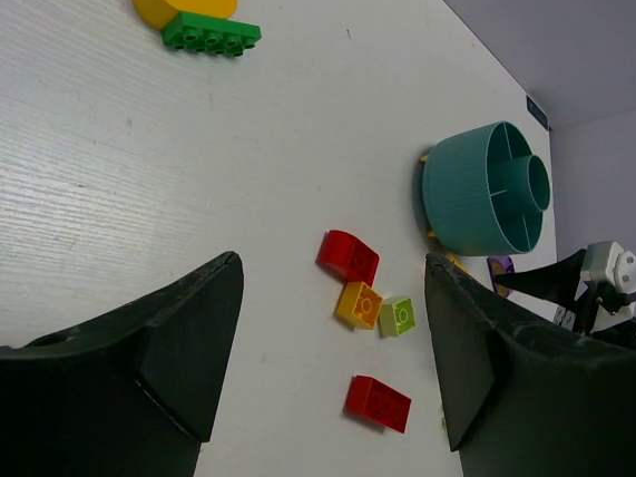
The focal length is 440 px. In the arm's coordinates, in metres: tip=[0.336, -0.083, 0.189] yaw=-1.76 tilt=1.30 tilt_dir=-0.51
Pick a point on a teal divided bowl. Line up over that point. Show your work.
Teal divided bowl: pixel (486, 186)
Where the gripper would land: (124, 293)
Offset right in the image ≈ 0.283 m
Offset up in the image ≈ 0.116 m
Image right, in the arm's axes = (cos(yaw), sin(yaw)) = (cos(-1.76), sin(-1.76)) = (-0.188, -0.982)
Image up, in the arm's axes = (-sin(yaw), cos(yaw)) = (0.982, -0.188)
Move = offset right × image right + offset up × image up = 0.283 × (-0.188, -0.982) + 0.116 × (0.982, -0.188) = (0.061, -0.300) m
Target = tip + move = (0.336, -0.083) + (0.061, -0.300) = (0.397, -0.383) m
Distance to move = √(0.061² + (-0.300)²) = 0.306 m
Lined up before moving (within 0.02 m)? 0.306 ≥ 0.02, so no
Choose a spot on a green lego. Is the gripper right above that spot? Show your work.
Green lego: pixel (192, 31)
Where the gripper would land: (124, 293)
Offset right in the image ≈ 0.005 m
Offset up in the image ≈ 0.170 m
Image right, in the arm's axes = (cos(yaw), sin(yaw)) = (cos(-1.76), sin(-1.76)) = (-0.188, -0.982)
Image up, in the arm's axes = (-sin(yaw), cos(yaw)) = (0.982, -0.188)
Move = offset right × image right + offset up × image up = 0.005 × (-0.188, -0.982) + 0.170 × (0.982, -0.188) = (0.166, -0.037) m
Target = tip + move = (0.336, -0.083) + (0.166, -0.037) = (0.502, -0.120) m
Distance to move = √(0.166² + (-0.037)²) = 0.170 m
Lined up (within 0.02 m)? 0.170 ≥ 0.02, so no
